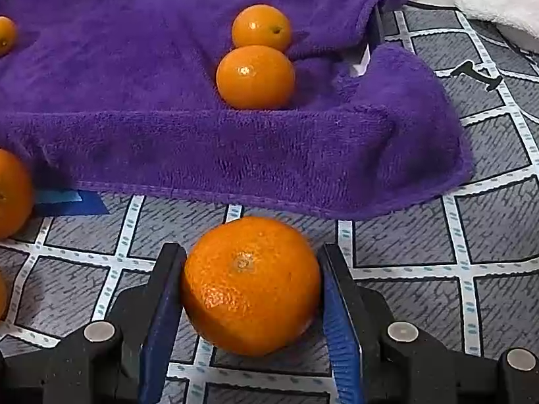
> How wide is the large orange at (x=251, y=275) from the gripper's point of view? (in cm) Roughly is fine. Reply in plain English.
Something like 4cm.
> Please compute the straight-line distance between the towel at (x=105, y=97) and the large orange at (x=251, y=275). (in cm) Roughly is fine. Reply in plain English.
Roughly 16cm.
